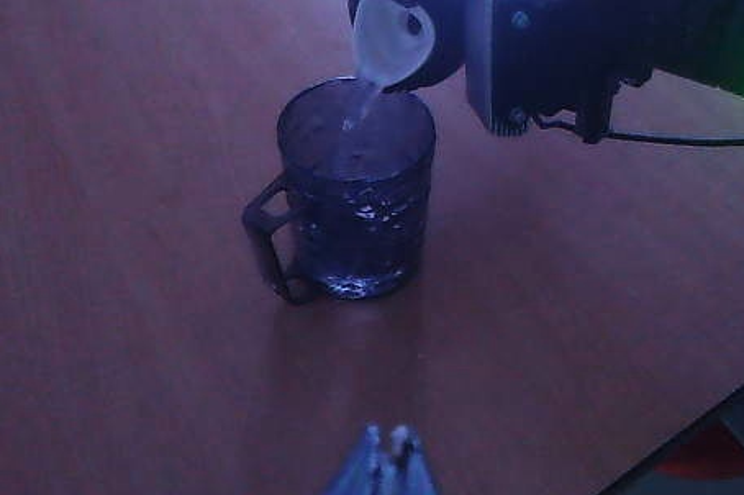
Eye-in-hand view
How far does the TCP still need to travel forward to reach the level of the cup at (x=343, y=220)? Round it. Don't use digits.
twenty-three centimetres
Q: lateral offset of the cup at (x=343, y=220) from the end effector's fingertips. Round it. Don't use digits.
five centimetres left
